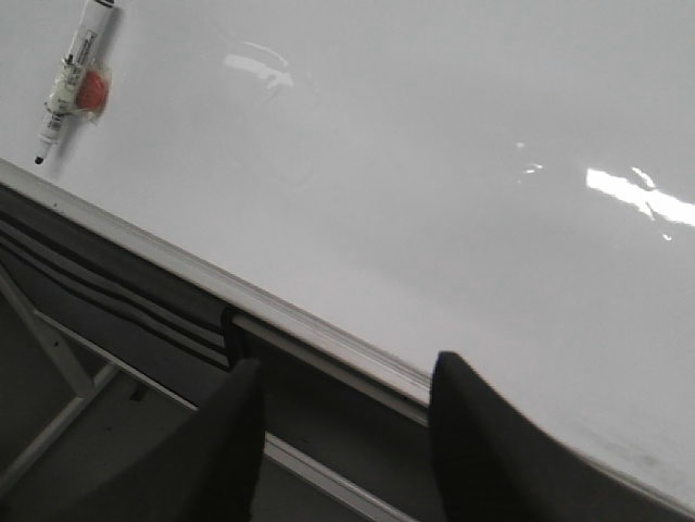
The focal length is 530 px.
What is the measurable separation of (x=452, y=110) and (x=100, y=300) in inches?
19.13

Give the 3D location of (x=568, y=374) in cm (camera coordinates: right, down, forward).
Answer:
(12.3, 7.1, 30.5)

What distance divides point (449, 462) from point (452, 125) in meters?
0.236

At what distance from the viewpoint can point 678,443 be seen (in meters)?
0.290

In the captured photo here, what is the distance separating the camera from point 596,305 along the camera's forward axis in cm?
29.3

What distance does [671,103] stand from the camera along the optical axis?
0.263m

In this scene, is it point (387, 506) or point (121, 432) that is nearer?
point (387, 506)

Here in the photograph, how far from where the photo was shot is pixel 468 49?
295 millimetres

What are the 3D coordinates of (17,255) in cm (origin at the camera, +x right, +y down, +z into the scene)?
(-41.2, 0.6, 66.2)

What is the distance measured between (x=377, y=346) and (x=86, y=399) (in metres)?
1.012

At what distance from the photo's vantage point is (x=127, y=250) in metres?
0.407

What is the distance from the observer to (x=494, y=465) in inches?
2.96

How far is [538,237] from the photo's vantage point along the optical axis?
298 mm

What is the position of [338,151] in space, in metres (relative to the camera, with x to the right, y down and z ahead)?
(-0.008, -0.061, 0.334)

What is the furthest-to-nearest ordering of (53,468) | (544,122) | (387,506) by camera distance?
(53,468), (387,506), (544,122)

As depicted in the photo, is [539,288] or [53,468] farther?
[53,468]

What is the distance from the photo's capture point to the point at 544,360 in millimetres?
309

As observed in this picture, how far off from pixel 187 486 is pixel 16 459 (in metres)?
1.312

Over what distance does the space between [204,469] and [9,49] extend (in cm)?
46.7

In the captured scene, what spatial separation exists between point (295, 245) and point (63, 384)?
41.74 inches

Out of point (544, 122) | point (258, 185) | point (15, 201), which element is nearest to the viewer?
point (544, 122)

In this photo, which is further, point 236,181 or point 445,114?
point 236,181

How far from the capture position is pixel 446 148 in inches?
12.14
